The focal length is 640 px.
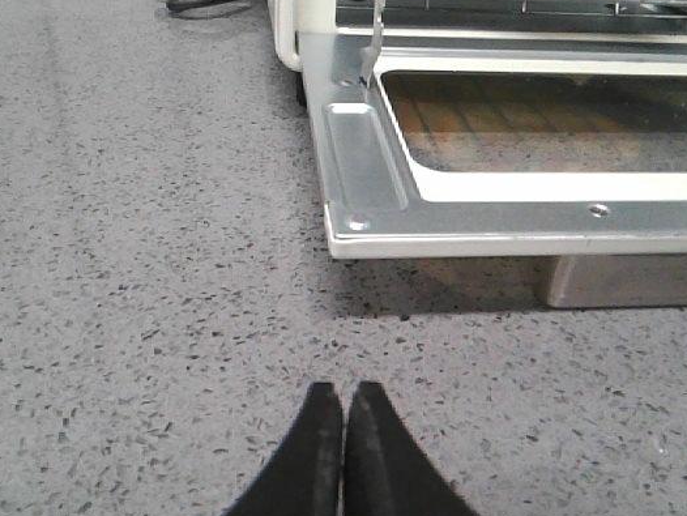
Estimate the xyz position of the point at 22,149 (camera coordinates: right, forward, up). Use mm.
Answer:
(-141, 285, 48)

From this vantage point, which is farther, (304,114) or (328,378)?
(304,114)

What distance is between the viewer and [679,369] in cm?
19.3

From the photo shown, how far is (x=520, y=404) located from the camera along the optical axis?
0.179m

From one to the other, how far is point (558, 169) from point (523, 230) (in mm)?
120

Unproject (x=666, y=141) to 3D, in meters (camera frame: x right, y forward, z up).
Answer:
(0.161, 0.321, 0.058)

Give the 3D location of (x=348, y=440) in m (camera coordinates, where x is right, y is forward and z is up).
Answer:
(0.001, 0.093, -0.026)

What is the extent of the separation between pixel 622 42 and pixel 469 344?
0.686ft

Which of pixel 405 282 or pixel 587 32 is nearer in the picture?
pixel 405 282

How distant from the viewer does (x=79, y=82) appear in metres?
0.351

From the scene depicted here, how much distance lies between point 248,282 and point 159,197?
0.219 feet

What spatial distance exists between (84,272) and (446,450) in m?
0.132

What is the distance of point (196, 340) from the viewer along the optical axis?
0.636 feet

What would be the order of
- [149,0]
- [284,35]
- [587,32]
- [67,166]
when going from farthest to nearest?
1. [149,0]
2. [587,32]
3. [284,35]
4. [67,166]

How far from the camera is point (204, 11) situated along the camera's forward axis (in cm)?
47.4

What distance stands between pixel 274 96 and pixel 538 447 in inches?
9.67

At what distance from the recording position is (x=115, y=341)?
0.192m

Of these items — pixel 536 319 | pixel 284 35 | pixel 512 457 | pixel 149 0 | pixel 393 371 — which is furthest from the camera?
pixel 149 0

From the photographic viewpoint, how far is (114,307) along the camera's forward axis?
0.204 m

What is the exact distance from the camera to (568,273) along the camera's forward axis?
0.655 ft

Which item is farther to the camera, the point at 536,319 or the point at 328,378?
the point at 536,319

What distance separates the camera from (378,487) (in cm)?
7.9

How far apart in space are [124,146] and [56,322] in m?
0.118
